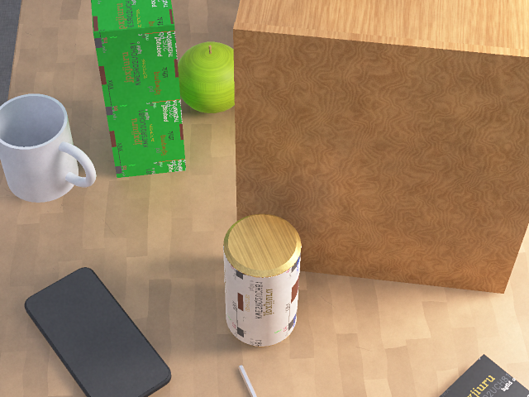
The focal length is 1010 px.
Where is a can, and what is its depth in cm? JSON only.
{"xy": [261, 279], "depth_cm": 84.2}
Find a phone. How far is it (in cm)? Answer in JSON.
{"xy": [97, 338], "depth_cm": 92.8}
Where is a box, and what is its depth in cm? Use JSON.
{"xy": [140, 84], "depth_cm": 95.6}
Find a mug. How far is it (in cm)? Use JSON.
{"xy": [46, 160], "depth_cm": 99.2}
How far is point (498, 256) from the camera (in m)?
0.928
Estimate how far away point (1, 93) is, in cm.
218.0
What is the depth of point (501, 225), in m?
0.892
